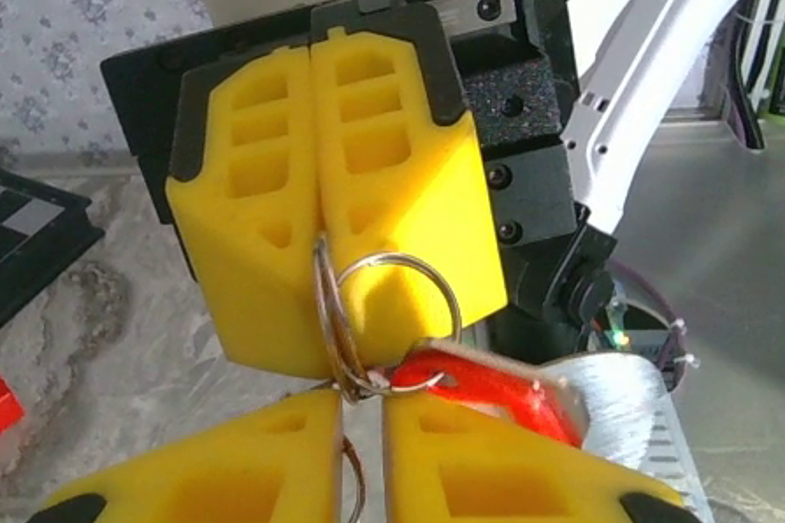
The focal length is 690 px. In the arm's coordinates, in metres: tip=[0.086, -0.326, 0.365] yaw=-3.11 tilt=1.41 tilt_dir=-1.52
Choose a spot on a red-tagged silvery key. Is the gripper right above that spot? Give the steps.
Red-tagged silvery key: pixel (483, 386)
Going straight down, the gripper lands at: (360, 428)
Offset right in the picture ≈ 0.017 m
Offset up in the picture ≈ 0.002 m
Picture right, in the arm's axes = (cos(yaw), sin(yaw)) = (cos(-3.11), sin(-3.11)) = (-1.000, -0.032)
Picture up, in the arm's axes = (-sin(yaw), cos(yaw)) = (0.032, -1.000)
Move = offset right × picture right + offset up × picture up = 0.017 × (-1.000, -0.032) + 0.002 × (0.032, -1.000) = (-0.017, -0.003) m
New position = tip + move = (0.086, -0.326) + (-0.017, -0.003) = (0.069, -0.329) m
Distance to move = √((-0.017)² + (-0.003)²) = 0.017 m
Lined up (within 0.02 m)? 0.017 < 0.02, so yes
